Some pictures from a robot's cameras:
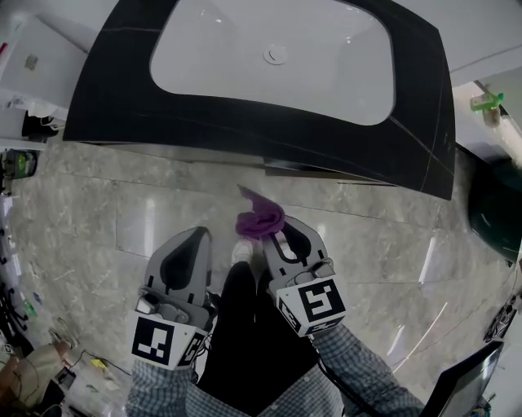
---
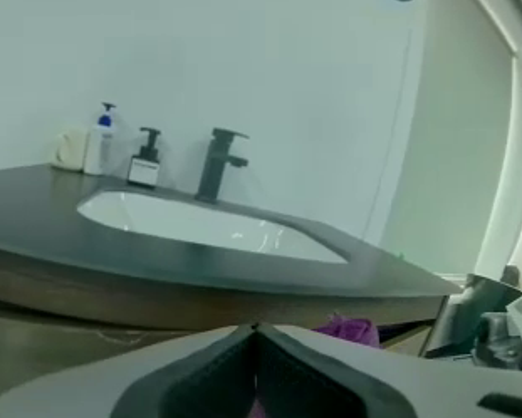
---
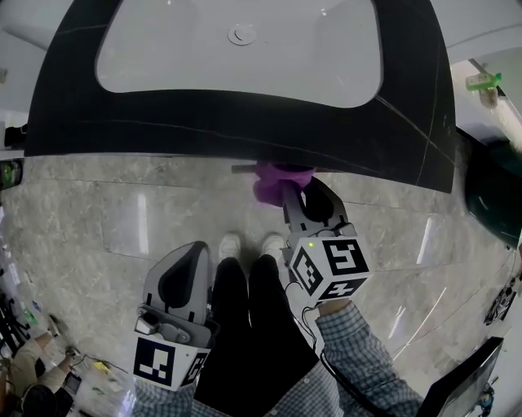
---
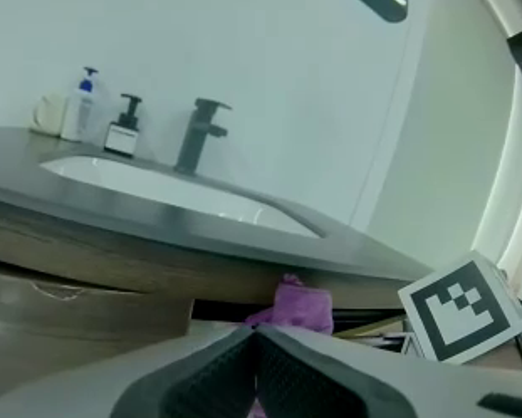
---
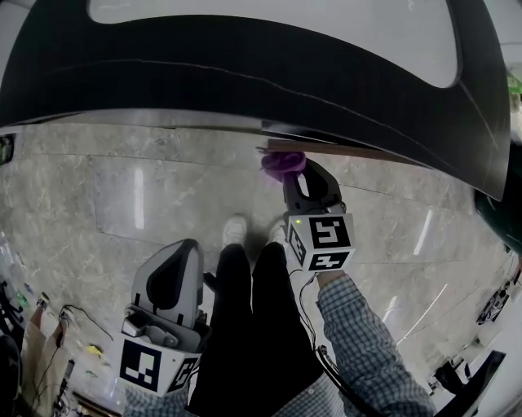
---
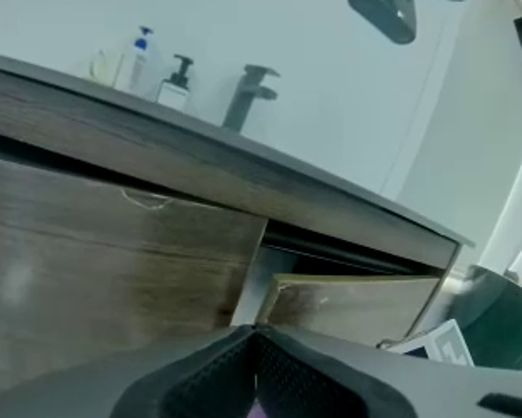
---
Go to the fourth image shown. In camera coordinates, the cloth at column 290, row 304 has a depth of 23.3 cm.
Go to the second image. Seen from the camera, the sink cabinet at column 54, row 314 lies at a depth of 18.4 cm.
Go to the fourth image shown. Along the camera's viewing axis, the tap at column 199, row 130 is 55.2 cm out.
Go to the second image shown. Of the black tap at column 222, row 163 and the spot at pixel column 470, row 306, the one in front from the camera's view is the black tap at column 222, row 163.
